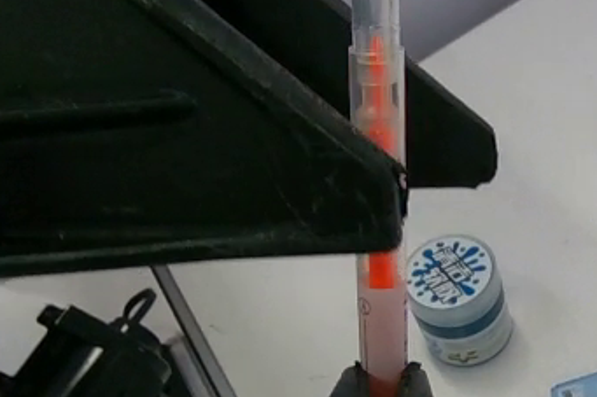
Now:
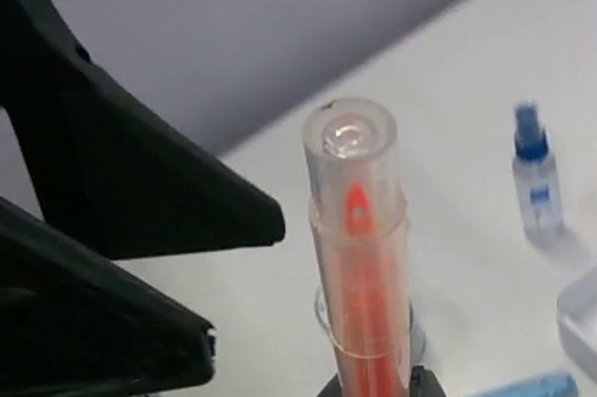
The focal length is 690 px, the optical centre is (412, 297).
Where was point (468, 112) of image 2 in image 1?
[547, 97]
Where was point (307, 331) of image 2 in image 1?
hidden
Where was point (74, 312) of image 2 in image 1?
moved
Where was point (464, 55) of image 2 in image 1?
[540, 41]
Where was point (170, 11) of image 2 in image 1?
out of view
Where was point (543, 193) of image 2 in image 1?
out of view
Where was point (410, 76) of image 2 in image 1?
[483, 63]
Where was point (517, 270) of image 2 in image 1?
out of view
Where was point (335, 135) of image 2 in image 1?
moved
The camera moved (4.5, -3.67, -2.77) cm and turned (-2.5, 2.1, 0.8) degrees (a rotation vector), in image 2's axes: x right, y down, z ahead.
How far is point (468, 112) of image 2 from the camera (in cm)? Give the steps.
Same point in image 1: (547, 97)
Lens distortion: small
With the camera's turn undone = (547, 97) rotated by (2.5, -2.1, -0.8) degrees = (520, 64)
Shift in x = 520 − 468 = 52 px
Pixels from centre = 520 − 412 = 108 px
Depth = (focal length × move right − pixels from centre × move ahead) / shift = (690 × 4.5 − 108 × (-2.77)) / 52 = (3105 − (-299.16)) / 52 = 3404.16 / 52 = 65.5 cm
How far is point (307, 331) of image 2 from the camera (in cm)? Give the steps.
Same point in image 1: hidden, so can't triangulate
Depth ≈ 55.7 cm
